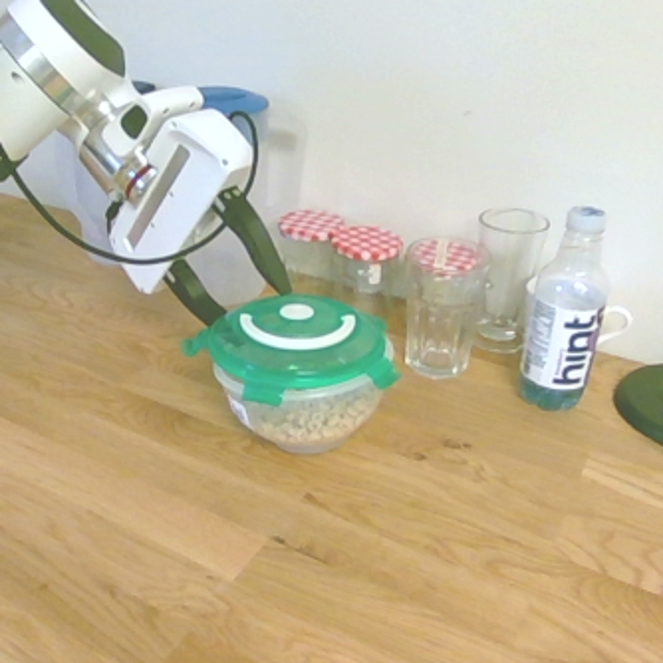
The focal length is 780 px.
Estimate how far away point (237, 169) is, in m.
0.652
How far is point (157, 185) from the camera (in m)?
0.704
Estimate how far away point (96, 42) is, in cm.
62.4
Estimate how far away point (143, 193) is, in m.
0.717
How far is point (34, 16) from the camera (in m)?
0.604
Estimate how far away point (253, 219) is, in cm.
67.9
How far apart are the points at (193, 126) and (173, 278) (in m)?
0.161
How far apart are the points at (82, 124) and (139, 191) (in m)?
0.077
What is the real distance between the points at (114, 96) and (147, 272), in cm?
16.7
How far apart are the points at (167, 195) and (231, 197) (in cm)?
6.6
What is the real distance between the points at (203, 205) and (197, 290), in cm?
9.5
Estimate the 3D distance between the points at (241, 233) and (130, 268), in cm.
15.6
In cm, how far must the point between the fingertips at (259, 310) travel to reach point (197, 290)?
6.9
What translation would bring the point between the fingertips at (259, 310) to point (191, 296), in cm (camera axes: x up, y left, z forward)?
1.4, 6.5, 3.3
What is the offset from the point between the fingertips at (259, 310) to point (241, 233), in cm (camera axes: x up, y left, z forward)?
6.6, 1.4, -3.9
